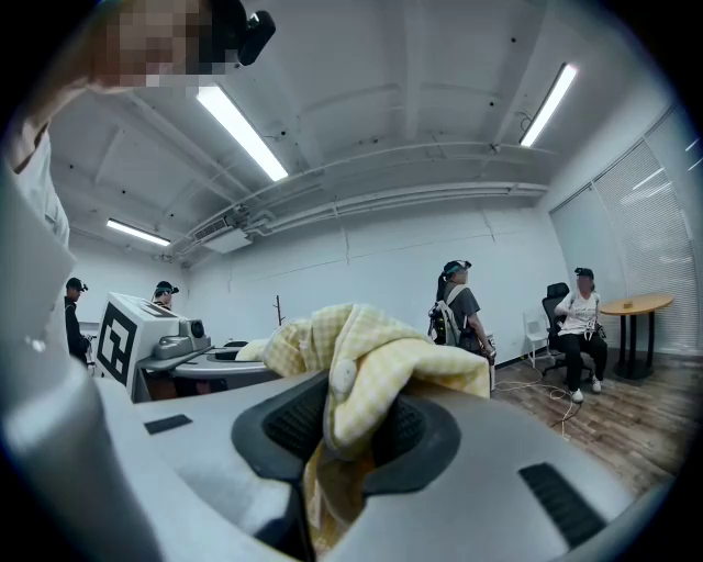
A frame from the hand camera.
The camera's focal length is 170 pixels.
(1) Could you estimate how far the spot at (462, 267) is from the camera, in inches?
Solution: 51.7 inches
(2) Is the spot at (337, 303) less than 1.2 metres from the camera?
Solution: No
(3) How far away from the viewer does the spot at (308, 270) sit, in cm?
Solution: 254.0 centimetres
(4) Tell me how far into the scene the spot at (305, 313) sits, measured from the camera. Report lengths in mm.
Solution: 2440 millimetres
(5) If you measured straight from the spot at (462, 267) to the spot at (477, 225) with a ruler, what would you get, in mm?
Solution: 1492 millimetres
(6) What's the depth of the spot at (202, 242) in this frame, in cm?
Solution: 230.4 centimetres
